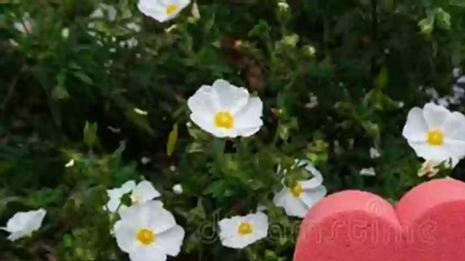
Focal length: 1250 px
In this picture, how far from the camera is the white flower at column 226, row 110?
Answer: 53.8cm from the camera.
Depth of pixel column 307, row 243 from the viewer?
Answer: 45.3cm from the camera.
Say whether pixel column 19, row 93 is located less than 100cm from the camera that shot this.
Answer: yes
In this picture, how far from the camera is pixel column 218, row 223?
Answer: The depth is 53.6cm.
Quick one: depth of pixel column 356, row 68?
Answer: 57.1cm, roughly.
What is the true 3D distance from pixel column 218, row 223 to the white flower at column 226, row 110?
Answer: Around 4.9cm.
